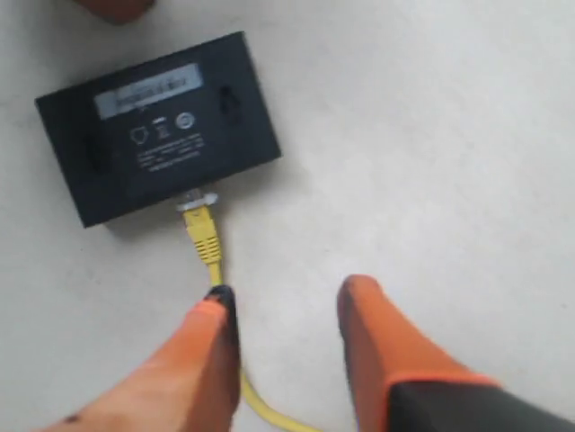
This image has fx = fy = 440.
Input: Set the gripper width for the black box: how wide is it? In inches, please. Round it.
Output: Roughly 2in.
